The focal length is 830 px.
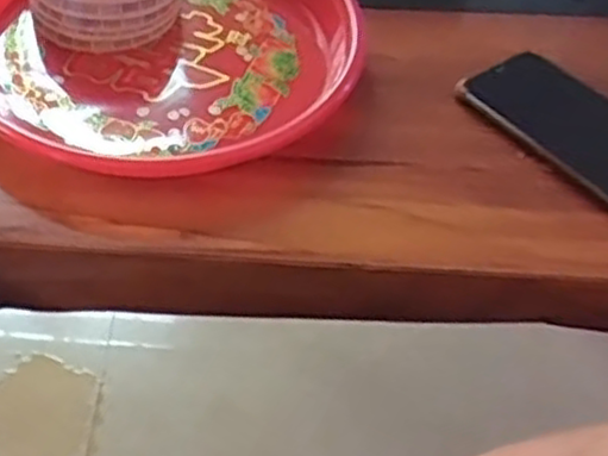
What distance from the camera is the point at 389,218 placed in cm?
52.9

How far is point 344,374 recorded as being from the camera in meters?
1.251

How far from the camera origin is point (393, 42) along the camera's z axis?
0.644m

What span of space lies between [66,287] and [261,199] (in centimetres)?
13.5

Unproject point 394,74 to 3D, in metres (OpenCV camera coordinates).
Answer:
(0.062, -0.113, 0.631)

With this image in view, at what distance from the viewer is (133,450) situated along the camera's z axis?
1.142 m

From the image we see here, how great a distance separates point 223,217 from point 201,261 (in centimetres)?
3.2

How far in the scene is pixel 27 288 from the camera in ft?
1.665

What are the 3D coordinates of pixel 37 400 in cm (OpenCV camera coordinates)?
(-40.2, 25.9, 120.1)

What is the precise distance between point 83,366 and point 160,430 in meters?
0.187

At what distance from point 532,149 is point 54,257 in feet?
1.050

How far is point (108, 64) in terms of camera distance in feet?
1.964

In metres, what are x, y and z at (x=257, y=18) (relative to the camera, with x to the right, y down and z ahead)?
(-0.039, -0.164, 0.649)

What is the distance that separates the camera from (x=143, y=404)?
118.6 cm

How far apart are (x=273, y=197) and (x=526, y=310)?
0.562ft

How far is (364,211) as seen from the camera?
53.0cm

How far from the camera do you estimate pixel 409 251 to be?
0.514m

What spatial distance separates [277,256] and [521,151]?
0.189 m
